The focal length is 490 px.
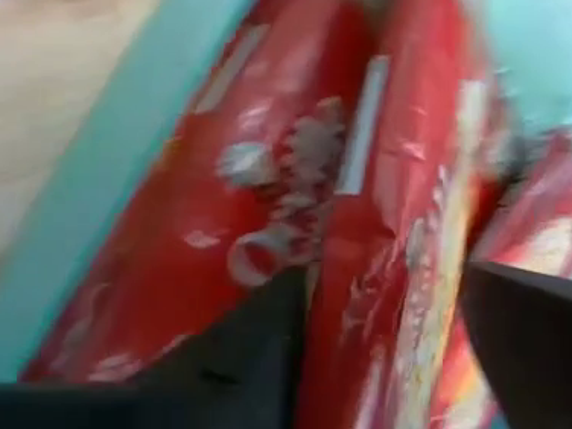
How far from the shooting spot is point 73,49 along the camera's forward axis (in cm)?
12.4

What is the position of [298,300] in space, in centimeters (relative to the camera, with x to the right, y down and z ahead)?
(0.3, 1.5, 8.9)

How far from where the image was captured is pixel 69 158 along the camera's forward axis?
135 mm

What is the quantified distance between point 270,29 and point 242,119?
0.083 feet

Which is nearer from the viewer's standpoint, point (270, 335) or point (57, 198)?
point (270, 335)

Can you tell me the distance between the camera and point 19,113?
0.405ft

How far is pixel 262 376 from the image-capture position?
7.0cm

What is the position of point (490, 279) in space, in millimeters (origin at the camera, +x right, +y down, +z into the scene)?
(36, 12, 85)

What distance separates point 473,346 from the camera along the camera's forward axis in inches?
3.43

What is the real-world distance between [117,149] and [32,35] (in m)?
0.033

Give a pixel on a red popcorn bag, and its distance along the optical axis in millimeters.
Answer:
(379, 227), 86 millimeters

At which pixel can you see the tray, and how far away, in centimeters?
(120,180), 13.8 centimeters

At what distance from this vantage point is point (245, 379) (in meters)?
0.064

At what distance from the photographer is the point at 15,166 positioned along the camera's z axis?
0.418 ft

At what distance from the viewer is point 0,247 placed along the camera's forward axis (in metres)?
0.134

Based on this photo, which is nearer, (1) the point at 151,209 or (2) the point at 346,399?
(2) the point at 346,399

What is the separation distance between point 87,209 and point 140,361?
44 millimetres

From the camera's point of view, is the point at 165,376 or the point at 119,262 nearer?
the point at 165,376

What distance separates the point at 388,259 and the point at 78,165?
0.300 feet
